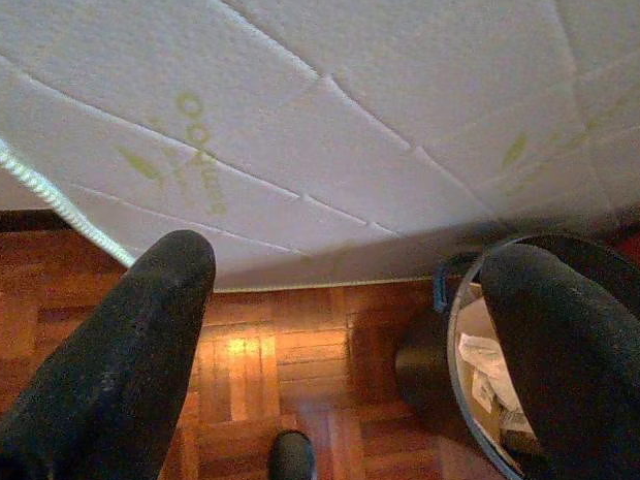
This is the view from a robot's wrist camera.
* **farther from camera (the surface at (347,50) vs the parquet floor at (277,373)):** the parquet floor at (277,373)
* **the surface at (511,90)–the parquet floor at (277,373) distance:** 0.532 m
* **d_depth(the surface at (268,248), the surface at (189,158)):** 0.177 m
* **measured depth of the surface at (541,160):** 0.295 m
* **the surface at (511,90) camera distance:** 0.216 m
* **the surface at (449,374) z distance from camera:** 0.371 m
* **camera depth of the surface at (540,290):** 0.081 m
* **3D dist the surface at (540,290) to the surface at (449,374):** 0.319 m
